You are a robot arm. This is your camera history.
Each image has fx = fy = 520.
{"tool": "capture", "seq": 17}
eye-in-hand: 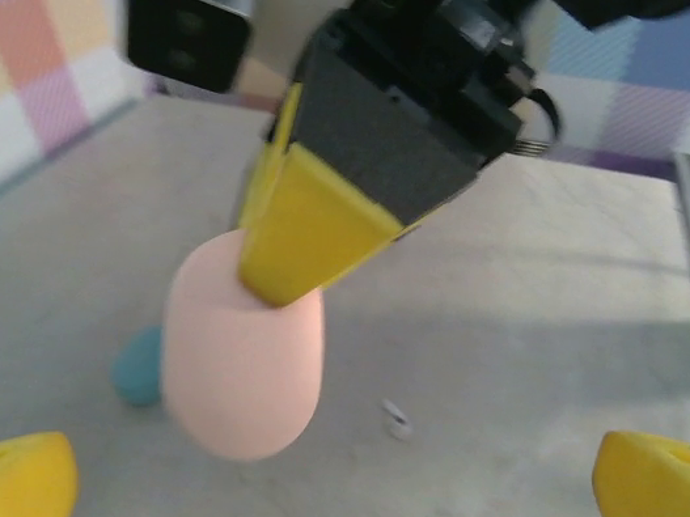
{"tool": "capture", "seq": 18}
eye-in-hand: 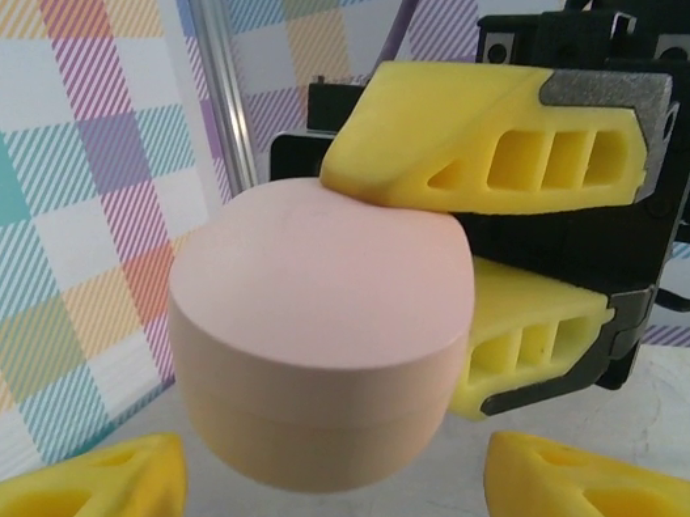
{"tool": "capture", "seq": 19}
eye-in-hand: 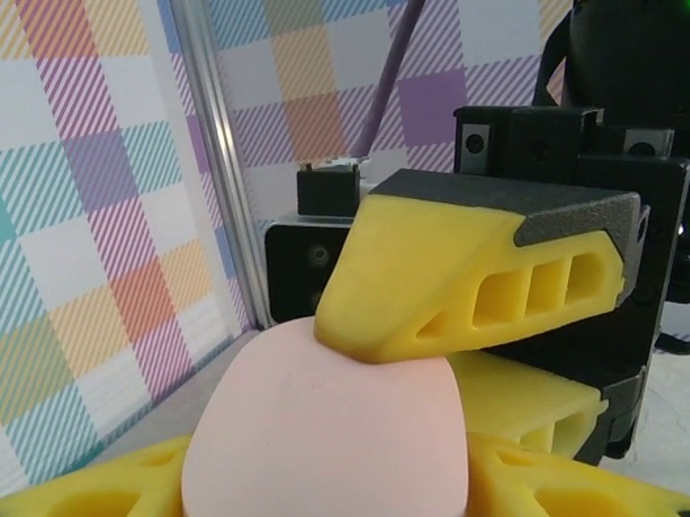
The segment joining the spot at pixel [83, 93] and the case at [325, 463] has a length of 26 inches.
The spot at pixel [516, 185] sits 4 inches from the camera.
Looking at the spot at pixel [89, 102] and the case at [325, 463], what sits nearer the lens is the case at [325, 463].
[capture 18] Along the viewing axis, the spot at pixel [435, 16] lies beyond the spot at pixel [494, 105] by 22 inches.
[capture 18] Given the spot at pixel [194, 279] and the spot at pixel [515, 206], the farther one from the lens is the spot at pixel [515, 206].
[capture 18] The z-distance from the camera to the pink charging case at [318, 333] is 2 inches.
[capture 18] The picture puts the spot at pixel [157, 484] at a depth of 3 inches.
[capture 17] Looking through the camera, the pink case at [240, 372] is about 5 inches away.
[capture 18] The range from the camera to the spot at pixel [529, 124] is 3 inches.
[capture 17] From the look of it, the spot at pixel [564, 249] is 20 inches from the camera.
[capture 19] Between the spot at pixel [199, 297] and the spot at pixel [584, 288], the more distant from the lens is the spot at pixel [199, 297].
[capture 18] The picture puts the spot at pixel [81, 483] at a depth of 3 inches.
